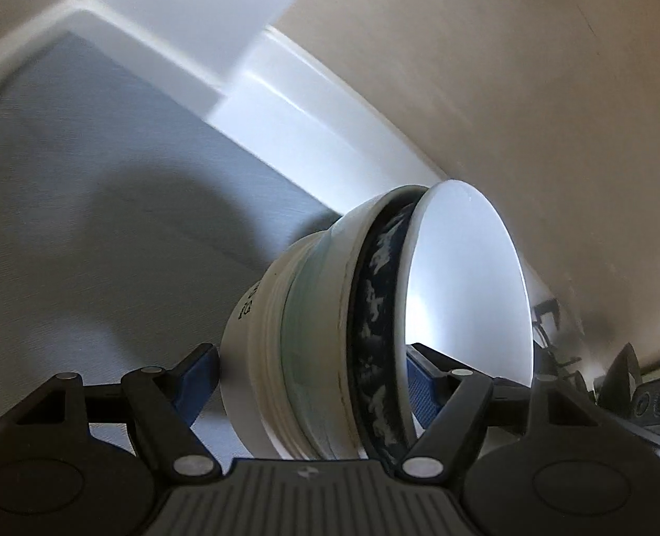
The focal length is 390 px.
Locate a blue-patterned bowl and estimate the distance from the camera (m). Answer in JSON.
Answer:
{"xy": [377, 306], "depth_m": 0.113}

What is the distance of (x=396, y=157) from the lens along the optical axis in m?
0.424

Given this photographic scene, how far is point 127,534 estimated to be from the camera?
1.61 inches

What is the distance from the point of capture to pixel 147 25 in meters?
0.218

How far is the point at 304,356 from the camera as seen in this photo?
119 millimetres

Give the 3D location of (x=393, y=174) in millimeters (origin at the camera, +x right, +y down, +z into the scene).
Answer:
(67, -97, 402)

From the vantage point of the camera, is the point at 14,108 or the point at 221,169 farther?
the point at 221,169

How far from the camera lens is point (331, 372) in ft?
0.363

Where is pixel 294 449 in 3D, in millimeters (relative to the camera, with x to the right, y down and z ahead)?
(-12, 61, 122)

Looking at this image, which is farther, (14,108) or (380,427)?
(14,108)

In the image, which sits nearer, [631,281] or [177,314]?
[177,314]

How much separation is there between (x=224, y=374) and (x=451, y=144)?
43.4 centimetres

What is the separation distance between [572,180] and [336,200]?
1.325ft

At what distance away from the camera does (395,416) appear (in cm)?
10.4

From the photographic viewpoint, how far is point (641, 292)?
0.691m

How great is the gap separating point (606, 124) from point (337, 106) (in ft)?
1.211

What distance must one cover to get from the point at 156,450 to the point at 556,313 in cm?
80.2

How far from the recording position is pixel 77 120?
172 millimetres

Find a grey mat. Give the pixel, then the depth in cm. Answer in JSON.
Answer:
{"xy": [60, 222], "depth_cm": 15.6}
